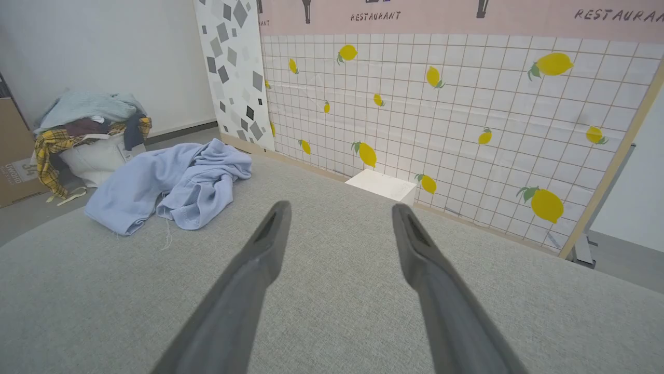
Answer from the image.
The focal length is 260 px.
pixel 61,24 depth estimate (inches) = 48
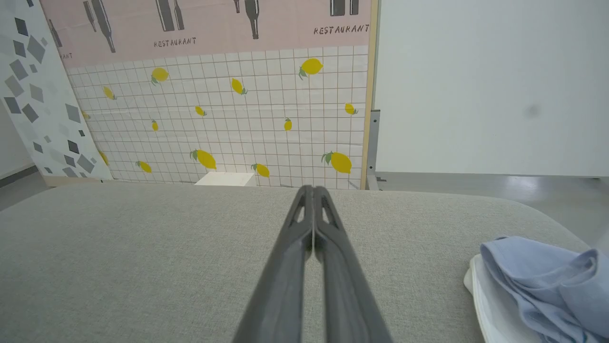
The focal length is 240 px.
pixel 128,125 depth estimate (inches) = 40
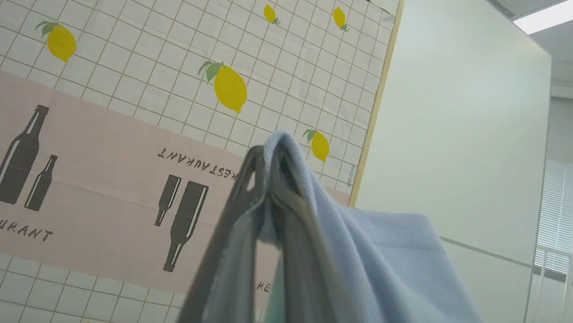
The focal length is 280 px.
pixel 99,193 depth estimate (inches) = 20
